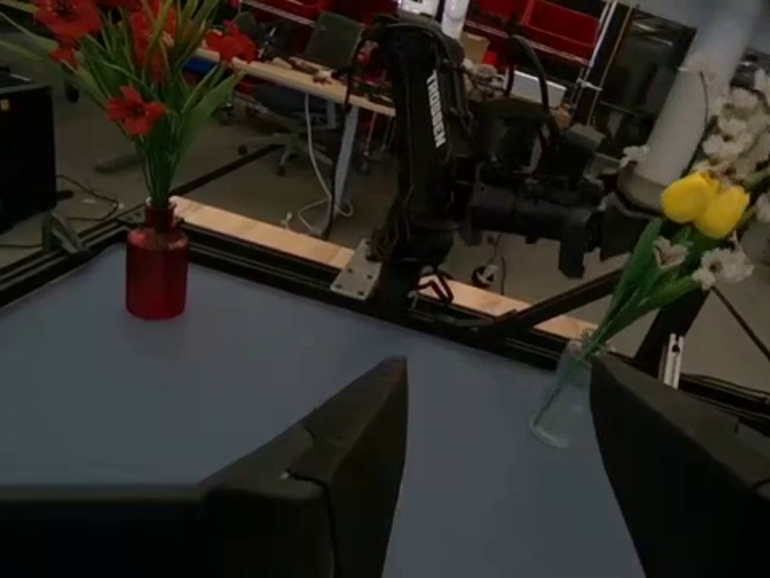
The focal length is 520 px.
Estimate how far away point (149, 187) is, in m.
0.514
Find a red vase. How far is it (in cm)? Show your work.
Location: (156, 241)
Opposite edges: (158, 207), (158, 318)
Apparent size = 318 - 207 = 111 px
Actual size: about 12.2 cm
Depth = focal length * actual size / apparent size = 520 * 12.2 / 111 = 57.2 cm
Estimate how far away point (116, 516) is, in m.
0.035
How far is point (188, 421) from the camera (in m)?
0.462
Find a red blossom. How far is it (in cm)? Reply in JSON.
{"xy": [135, 113], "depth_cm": 37.1}
